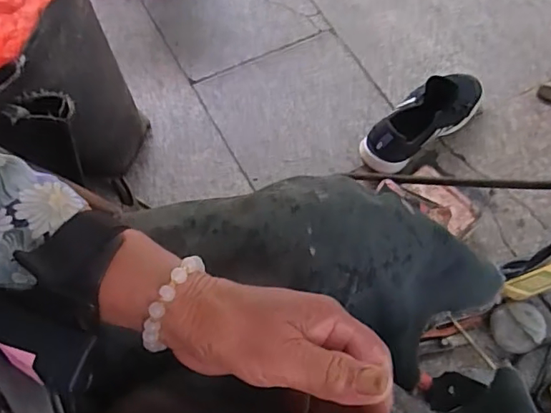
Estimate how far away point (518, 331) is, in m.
0.741
